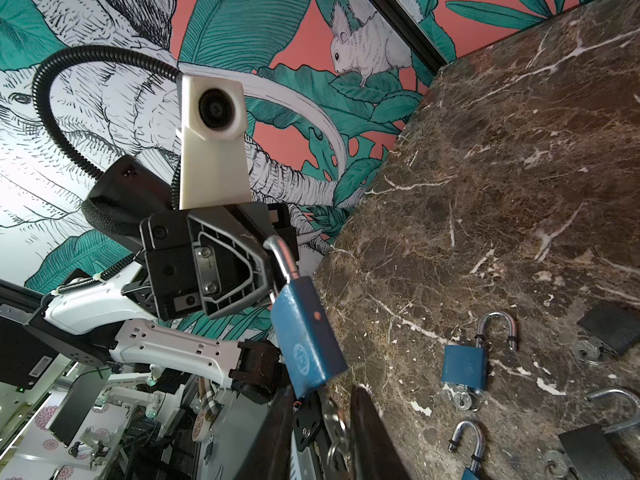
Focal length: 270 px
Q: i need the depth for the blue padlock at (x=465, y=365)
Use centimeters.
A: around 28 cm
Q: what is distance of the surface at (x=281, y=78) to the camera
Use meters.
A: around 0.66 m
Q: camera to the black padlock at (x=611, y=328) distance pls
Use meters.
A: around 0.21 m
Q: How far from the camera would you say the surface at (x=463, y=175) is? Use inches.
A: around 18 in
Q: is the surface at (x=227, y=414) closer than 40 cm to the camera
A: no
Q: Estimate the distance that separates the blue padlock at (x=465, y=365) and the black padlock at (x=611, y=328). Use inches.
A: around 5 in
